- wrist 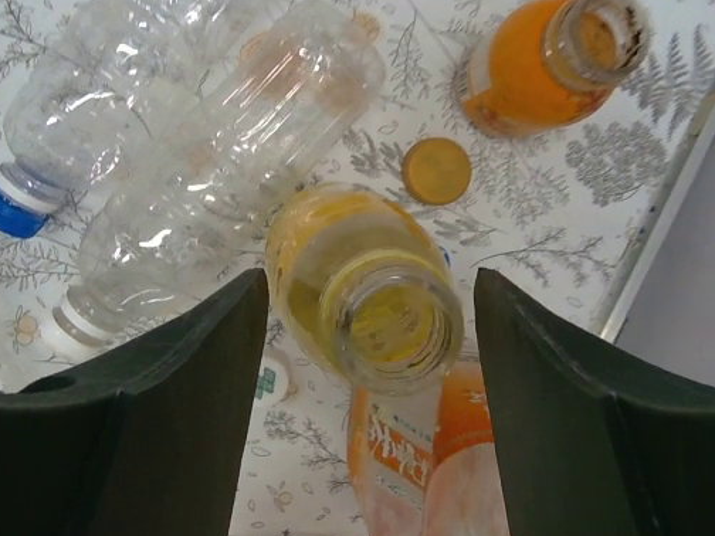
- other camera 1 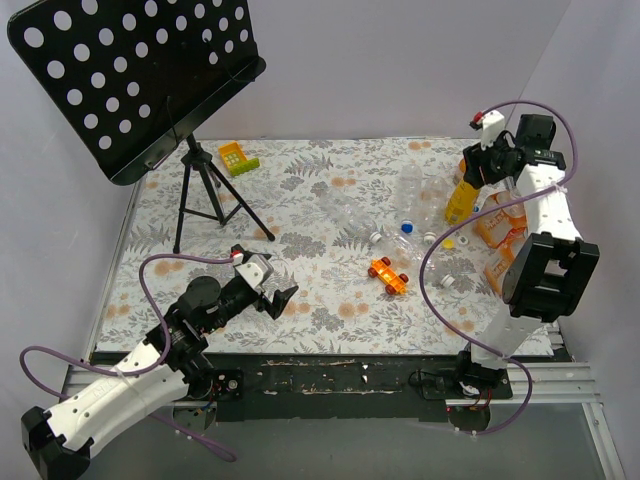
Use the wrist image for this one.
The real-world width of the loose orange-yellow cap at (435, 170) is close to 41 millimetres.
